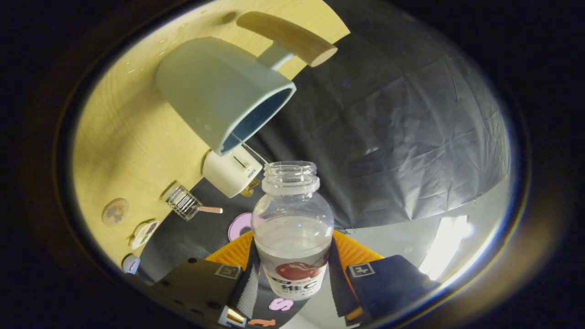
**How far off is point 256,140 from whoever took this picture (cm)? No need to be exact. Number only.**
106

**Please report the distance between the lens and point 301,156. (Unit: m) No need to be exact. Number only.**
1.02

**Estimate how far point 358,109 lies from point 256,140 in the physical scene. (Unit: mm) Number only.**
741

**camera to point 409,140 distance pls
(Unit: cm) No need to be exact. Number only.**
63

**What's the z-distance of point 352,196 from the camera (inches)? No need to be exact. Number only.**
43

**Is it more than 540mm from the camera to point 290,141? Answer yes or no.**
Yes

